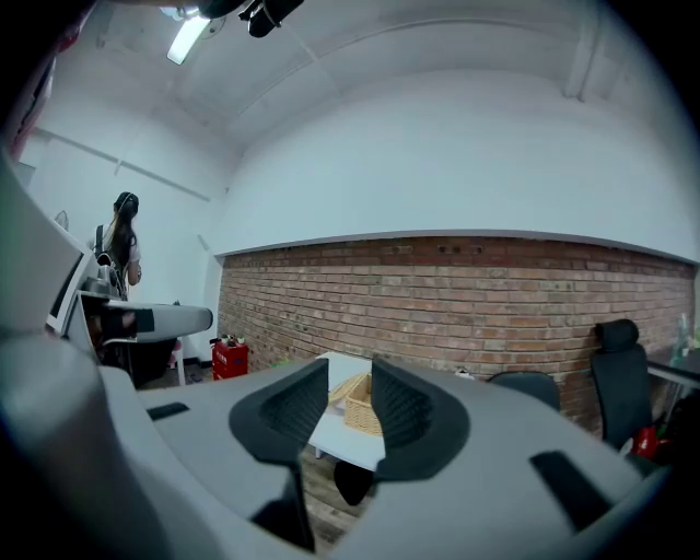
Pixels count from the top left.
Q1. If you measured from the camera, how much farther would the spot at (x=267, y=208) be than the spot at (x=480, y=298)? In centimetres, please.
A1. 56.9 centimetres

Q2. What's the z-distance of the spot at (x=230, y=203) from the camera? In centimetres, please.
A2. 161.6 centimetres

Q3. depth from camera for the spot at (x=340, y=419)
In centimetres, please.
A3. 36.9 centimetres

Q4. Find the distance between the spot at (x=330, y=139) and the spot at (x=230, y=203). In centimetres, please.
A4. 141.0 centimetres

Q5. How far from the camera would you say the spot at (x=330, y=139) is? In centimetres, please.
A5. 104.2 centimetres

